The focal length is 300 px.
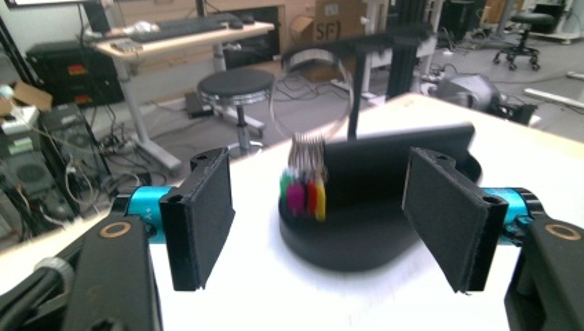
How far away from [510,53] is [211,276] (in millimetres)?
3689

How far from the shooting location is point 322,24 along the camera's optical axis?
2.356 meters

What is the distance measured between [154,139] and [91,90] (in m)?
0.882

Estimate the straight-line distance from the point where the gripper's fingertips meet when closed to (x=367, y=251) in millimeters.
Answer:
192

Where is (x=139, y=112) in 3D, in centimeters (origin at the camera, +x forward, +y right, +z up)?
(159.1, -80.8, 27.7)

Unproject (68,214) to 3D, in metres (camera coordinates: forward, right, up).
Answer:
(1.270, -0.956, -0.216)

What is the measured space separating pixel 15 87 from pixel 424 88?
9.186 ft

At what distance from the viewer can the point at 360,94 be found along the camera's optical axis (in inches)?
14.27

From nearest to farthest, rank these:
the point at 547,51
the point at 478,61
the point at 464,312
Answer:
the point at 464,312
the point at 478,61
the point at 547,51

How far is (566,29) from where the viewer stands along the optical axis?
356.0 centimetres

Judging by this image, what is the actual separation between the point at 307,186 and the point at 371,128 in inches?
11.24

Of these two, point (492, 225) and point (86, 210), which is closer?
point (492, 225)

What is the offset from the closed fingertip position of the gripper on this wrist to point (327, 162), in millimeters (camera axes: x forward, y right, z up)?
(213, 29, 9)

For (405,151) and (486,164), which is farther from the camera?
(486,164)

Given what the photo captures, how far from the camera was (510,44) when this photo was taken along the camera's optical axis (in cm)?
315.2

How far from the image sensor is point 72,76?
214.8 cm

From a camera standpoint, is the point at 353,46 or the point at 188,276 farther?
the point at 353,46

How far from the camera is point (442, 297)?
0.270 m

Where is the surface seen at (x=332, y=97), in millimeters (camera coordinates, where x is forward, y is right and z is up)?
(2300, 323, 515)

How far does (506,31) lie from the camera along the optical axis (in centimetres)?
343.7

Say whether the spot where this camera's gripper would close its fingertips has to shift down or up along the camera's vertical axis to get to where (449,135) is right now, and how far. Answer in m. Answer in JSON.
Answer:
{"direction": "up", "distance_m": 0.040}

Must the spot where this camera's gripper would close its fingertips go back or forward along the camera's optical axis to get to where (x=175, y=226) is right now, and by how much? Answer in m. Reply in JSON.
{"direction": "back", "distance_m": 0.039}

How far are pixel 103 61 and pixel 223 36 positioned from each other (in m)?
1.324

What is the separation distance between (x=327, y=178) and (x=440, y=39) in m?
3.648

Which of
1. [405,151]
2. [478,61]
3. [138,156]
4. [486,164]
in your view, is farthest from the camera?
[478,61]

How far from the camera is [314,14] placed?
7.670ft

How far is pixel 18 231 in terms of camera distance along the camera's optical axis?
3.825 ft
